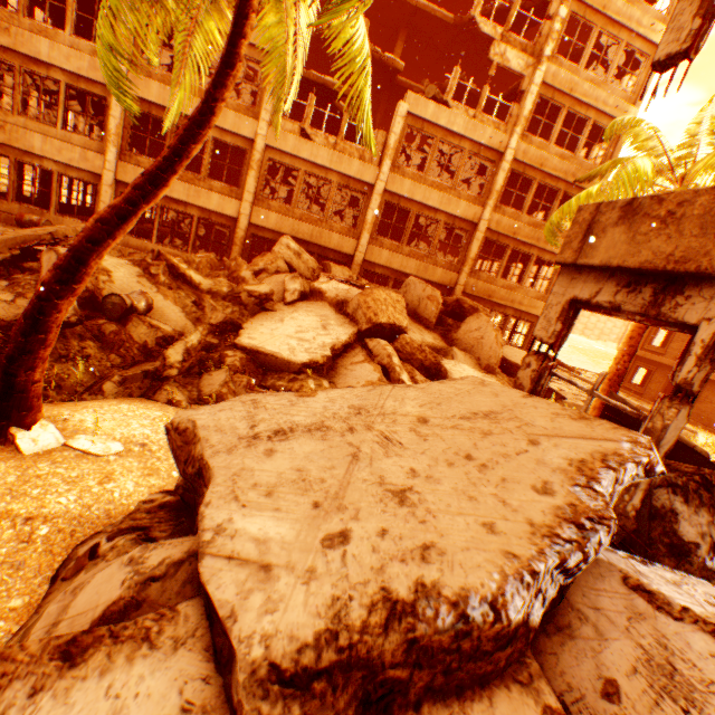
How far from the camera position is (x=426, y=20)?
1841cm

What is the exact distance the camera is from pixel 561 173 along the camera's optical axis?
16094 millimetres

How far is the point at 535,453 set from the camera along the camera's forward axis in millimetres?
2287

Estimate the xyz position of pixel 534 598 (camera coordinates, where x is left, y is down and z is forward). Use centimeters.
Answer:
(-75, 102, 152)

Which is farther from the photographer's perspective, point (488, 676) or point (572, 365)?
point (572, 365)

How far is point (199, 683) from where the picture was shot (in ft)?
4.37

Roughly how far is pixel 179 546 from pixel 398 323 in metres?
8.86

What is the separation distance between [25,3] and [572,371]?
3107cm

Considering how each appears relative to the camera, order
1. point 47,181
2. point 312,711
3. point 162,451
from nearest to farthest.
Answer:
point 312,711
point 162,451
point 47,181

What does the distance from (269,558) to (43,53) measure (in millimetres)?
18649

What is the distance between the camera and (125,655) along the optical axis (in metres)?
1.38

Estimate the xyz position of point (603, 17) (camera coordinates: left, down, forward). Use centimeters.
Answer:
(-1006, -1389, 1460)

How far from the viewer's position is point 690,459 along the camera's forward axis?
4.09m

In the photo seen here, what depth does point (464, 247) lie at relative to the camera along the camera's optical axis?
54.3ft

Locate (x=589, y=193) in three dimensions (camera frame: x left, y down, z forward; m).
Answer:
(-8.58, -6.06, 13.23)

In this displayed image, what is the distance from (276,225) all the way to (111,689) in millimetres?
15406

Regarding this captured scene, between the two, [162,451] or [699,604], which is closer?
[699,604]

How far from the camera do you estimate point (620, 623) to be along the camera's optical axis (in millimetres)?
1946

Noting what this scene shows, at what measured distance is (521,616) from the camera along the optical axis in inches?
56.9

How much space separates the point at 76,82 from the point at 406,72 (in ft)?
63.1

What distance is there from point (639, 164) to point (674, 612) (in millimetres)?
13312

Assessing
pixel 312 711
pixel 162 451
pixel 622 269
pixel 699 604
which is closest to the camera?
pixel 312 711

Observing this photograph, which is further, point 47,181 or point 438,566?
point 47,181
